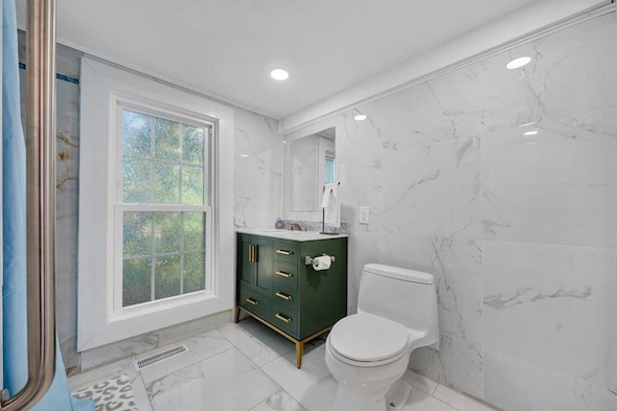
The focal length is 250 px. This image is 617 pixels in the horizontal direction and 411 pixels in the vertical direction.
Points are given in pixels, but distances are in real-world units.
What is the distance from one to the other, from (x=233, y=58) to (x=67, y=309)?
6.61ft

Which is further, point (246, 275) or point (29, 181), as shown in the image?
point (246, 275)

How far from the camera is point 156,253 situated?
6.75ft

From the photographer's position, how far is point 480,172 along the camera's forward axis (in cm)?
149

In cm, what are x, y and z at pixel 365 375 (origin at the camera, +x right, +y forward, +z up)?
(25, 111, -76)

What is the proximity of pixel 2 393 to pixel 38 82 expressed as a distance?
0.55m

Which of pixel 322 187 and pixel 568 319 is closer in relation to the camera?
pixel 568 319

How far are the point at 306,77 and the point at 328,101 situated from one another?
367mm

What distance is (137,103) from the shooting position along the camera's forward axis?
1.95 m

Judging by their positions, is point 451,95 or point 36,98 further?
point 451,95

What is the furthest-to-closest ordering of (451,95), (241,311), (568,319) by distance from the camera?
(241,311) → (451,95) → (568,319)

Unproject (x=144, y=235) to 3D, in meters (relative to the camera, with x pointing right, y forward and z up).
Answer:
(-1.33, 2.01, -0.25)

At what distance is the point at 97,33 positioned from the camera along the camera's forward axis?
157 centimetres

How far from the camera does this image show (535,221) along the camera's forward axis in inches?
51.9

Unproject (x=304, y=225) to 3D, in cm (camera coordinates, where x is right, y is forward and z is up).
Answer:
(-4, 258, -21)

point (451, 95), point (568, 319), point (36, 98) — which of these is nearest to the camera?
point (36, 98)

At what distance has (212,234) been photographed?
2348 mm

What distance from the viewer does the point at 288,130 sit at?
2778mm

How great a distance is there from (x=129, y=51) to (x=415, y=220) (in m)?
2.28

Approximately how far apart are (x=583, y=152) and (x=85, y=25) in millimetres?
2751

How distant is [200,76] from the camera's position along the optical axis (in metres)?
2.03

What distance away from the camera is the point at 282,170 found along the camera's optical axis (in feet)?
9.47

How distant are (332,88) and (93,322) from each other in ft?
8.18
